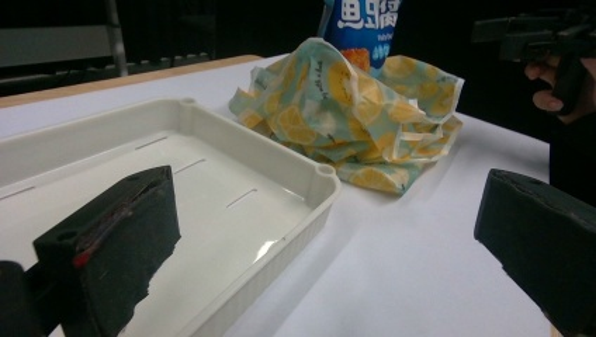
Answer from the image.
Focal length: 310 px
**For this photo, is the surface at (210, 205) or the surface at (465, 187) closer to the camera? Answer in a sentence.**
The surface at (210, 205) sits closer.

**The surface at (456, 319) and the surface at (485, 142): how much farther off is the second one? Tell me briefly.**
241 mm, approximately.

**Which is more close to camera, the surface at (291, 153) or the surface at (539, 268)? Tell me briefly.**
Should be the surface at (539, 268).

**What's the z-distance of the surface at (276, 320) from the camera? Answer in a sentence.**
That's 175 mm.

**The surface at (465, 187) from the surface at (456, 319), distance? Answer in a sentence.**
The distance is about 173 mm.

